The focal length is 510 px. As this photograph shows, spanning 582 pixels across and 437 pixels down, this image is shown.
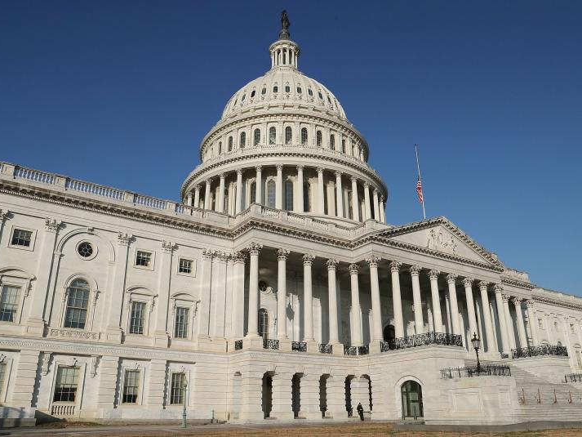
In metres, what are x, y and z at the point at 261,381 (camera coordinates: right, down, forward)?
(-2.02, 11.18, 35.19)

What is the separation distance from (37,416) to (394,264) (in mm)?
28528

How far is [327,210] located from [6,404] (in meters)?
39.3

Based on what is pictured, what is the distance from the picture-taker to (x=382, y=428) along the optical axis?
26.4m

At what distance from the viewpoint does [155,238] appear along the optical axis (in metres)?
39.0

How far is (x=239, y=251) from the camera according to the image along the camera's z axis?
41.2 m

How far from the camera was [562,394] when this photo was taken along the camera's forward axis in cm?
3781

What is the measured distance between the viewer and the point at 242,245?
41034 mm

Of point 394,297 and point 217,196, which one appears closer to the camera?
point 394,297

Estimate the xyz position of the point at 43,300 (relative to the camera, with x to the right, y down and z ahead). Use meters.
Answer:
(-16.07, 5.35, 33.14)

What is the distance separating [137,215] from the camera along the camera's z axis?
1517 inches

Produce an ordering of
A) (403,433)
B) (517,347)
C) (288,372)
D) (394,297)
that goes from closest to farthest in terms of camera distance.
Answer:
(403,433)
(288,372)
(394,297)
(517,347)

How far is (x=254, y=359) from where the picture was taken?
116 ft

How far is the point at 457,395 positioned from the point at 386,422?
5.51 m

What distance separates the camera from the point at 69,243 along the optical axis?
3553 centimetres

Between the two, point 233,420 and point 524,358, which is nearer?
point 233,420

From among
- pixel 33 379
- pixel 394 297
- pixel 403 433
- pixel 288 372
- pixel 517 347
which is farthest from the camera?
pixel 517 347

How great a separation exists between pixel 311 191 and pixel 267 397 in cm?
2840

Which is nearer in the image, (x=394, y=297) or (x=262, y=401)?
(x=262, y=401)

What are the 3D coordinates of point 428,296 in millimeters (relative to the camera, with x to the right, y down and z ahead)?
(14050, 7944, 52962)

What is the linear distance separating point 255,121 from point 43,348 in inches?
1617

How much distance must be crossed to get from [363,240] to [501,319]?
63.1ft

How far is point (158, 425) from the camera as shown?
31.1 meters
